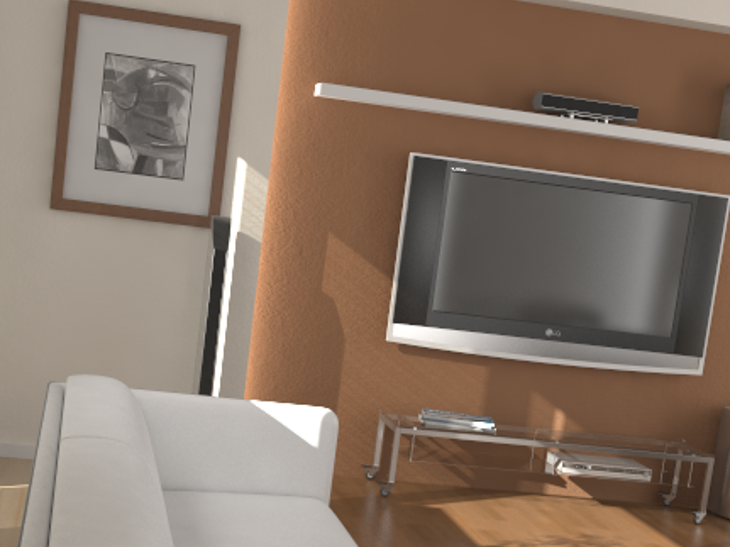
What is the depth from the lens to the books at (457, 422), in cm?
702.7
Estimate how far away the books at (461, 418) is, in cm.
702.5
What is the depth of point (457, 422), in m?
7.02
